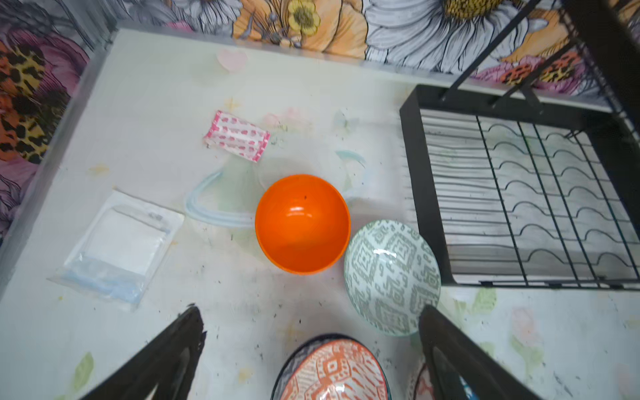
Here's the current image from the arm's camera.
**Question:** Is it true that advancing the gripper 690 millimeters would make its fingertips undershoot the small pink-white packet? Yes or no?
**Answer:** No

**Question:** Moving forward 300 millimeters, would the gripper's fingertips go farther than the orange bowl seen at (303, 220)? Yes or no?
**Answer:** Yes

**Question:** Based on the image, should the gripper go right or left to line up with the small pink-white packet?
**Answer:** Left

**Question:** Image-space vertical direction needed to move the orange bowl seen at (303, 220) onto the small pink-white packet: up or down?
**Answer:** Up

